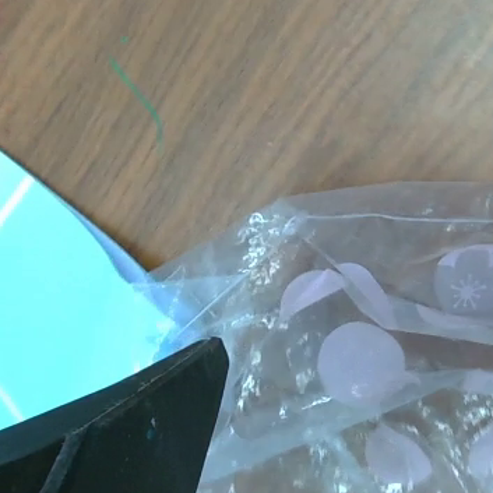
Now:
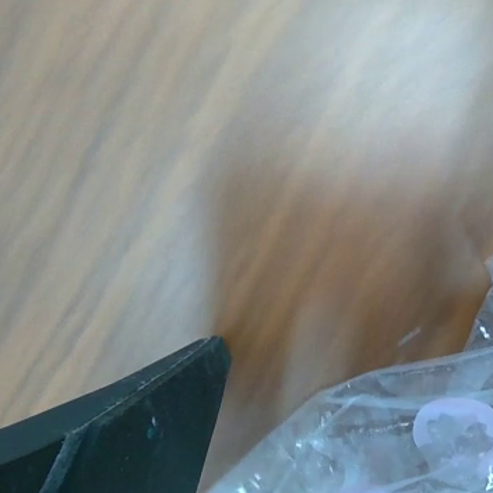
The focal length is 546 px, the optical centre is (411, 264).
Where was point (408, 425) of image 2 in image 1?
out of view
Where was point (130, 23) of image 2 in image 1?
[471, 141]
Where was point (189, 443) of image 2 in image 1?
on the gripper
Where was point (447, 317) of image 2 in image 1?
out of view
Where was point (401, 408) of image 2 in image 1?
out of view
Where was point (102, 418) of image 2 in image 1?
on the gripper
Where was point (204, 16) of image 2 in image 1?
out of view
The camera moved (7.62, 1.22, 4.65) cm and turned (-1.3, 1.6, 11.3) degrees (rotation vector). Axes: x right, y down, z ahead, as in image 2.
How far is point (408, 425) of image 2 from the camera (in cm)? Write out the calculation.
Same point in image 1: out of view, so can't triangulate
Estimated depth ≈ 15.3 cm
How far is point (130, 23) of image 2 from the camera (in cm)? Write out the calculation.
Same point in image 1: (471, 141)
Lens distortion: small
Without the rotation = (471, 141) rotated by (1.3, -1.6, -11.3) degrees = (429, 120)
Shift in x = 429 − 130 = 299 px
Pixels from centre = 429 − 411 = 18 px
Depth = (focal length × move right − pixels from centre × move ahead) ÷ shift = (546 × 7.62 − 18 × 4.65) ÷ 299 = (4160.52 − 83.7) ÷ 299 = 4076.82 ÷ 299 = 13.6 cm
